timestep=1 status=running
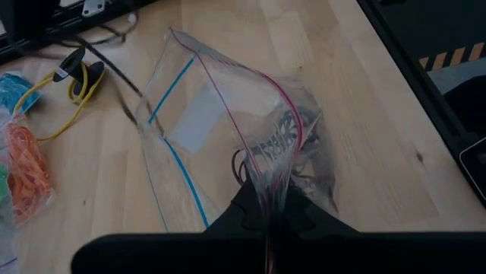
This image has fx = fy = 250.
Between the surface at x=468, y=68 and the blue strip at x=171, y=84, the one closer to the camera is the blue strip at x=171, y=84.
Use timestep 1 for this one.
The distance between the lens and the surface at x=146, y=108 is 33.7 cm.
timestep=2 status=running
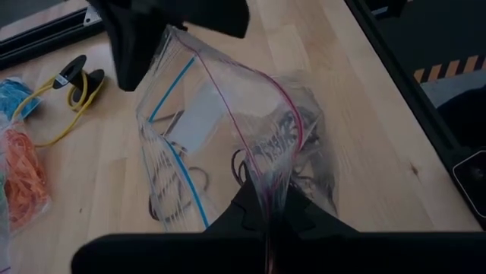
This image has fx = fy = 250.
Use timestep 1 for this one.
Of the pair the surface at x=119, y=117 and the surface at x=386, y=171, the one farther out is the surface at x=119, y=117.
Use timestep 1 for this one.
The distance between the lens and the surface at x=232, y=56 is 33.2 cm.
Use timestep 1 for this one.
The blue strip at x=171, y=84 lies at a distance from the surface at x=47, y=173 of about 20.8 cm.
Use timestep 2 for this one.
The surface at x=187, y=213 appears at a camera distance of 25.7 cm.
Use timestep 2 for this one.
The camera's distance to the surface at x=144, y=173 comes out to 29.7 cm.
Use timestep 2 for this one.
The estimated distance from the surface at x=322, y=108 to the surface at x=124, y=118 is 26.8 cm.
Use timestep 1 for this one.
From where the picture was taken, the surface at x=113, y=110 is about 35.4 cm away.
